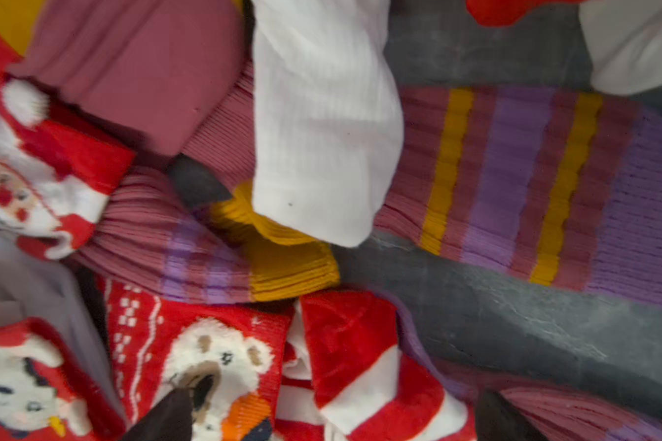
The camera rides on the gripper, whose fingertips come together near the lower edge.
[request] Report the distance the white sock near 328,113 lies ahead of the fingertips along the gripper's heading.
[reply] 7.3 cm
